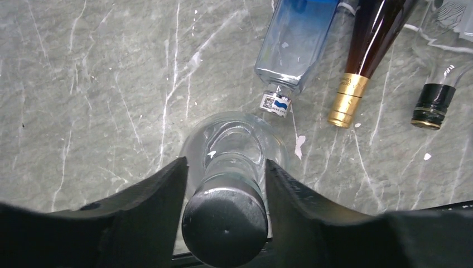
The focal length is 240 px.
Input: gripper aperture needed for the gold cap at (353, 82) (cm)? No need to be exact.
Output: About 3 centimeters
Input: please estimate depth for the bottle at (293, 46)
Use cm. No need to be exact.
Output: About 25 centimeters
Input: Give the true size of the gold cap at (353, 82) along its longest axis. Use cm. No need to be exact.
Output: About 6 centimeters
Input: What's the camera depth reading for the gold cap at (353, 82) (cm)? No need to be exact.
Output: About 28 centimeters
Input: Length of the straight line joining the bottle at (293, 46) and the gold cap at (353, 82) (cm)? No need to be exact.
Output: About 9 centimeters
